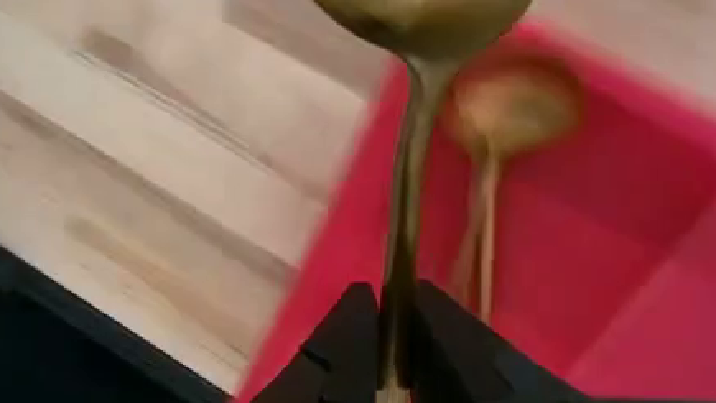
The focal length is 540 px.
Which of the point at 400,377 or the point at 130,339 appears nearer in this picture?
the point at 400,377

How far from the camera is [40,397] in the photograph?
0.329m

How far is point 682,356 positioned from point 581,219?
6.9cm

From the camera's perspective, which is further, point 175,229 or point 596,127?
point 175,229

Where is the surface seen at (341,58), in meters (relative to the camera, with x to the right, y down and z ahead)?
(-0.007, -0.057, 0.217)

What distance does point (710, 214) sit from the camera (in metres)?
0.196

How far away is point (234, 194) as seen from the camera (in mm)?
252

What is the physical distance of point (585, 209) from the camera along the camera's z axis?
0.208m

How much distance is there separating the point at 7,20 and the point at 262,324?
0.648 feet

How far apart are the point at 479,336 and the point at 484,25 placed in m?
0.052

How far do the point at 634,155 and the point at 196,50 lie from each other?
0.181 metres

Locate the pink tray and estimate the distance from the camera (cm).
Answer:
(657, 247), 20.5 cm

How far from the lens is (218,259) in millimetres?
267

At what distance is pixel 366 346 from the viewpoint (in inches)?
2.95

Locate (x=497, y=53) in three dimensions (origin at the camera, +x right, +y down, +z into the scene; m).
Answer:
(0.051, -0.054, 0.199)

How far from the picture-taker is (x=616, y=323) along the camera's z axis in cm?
21.8

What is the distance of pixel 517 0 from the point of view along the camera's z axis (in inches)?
3.68

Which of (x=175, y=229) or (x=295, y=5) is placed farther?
(x=175, y=229)
